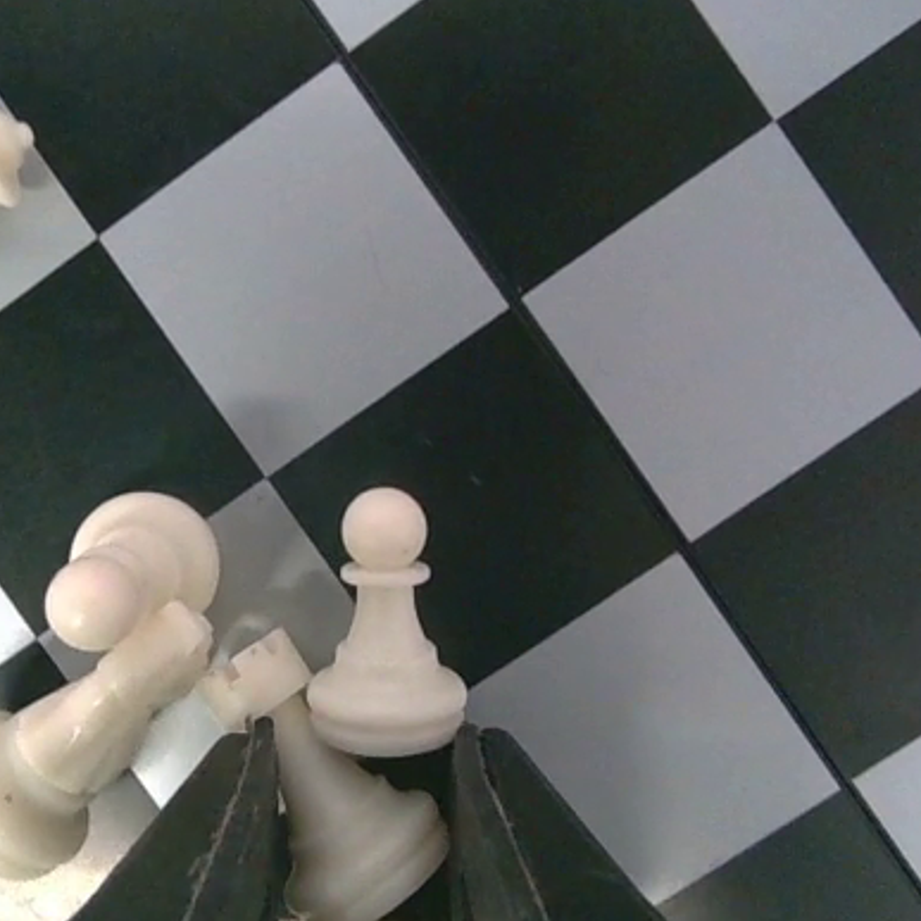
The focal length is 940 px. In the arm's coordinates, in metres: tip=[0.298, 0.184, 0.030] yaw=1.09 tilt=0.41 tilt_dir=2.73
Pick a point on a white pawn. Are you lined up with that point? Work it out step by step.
White pawn: pixel (381, 703)
Going straight down, the gripper lands at: (364, 781)
Error right in the image ≈ 0.002 m
Error up in the image ≈ 0.010 m
Image right, in the arm's axes = (cos(yaw), sin(yaw)) = (cos(1.09), sin(1.09)) = (0.462, 0.887)
Image up, in the arm's axes = (-sin(yaw), cos(yaw)) = (-0.887, 0.462)
Move = error right × image right + error up × image up = 0.002 × (0.462, 0.887) + 0.010 × (-0.887, 0.462) = (-0.008, 0.006) m
New position = tip + move = (0.298, 0.184) + (-0.008, 0.006) = (0.290, 0.190) m
Length of the move = √((-0.008)² + 0.006²) = 0.010 m
Lined up (within 0.02 m)? 0.010 < 0.02, so yes
